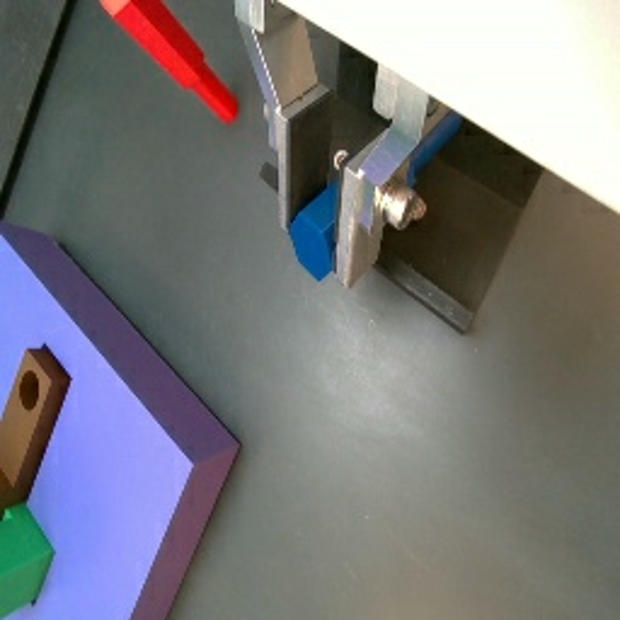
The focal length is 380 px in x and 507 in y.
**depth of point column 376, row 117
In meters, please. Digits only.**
0.227

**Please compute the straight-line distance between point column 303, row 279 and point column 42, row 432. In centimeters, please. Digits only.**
18.5

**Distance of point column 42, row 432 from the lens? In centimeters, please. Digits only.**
24.3

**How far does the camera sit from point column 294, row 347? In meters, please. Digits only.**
0.245

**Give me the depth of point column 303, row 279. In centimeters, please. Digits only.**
24.5

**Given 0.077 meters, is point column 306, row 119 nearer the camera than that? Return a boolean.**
false

